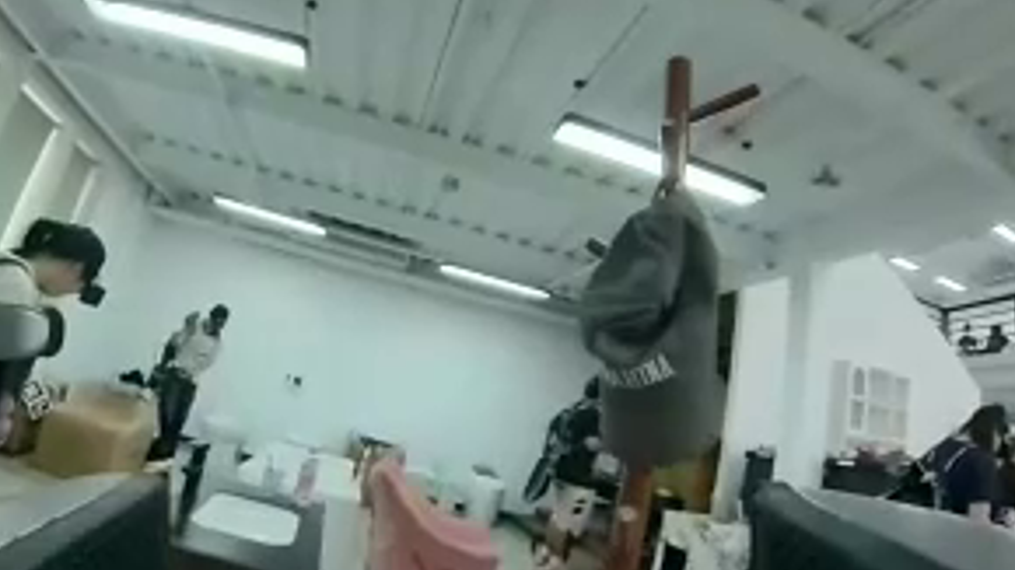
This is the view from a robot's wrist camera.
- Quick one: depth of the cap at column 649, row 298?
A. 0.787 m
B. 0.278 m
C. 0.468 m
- C.
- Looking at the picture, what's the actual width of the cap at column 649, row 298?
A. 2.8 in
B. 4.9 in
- B.
